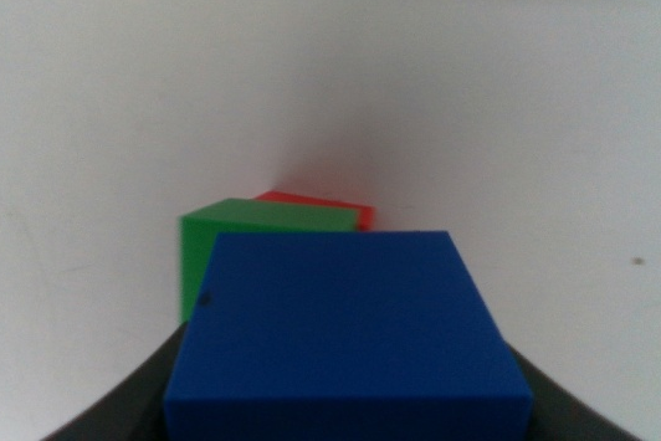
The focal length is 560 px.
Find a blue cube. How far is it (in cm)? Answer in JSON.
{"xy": [346, 348], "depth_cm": 8.9}
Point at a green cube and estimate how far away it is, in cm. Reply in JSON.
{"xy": [235, 215], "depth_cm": 16.9}
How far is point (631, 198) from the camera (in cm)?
23.3
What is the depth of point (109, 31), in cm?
26.4
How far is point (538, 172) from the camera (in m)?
0.24
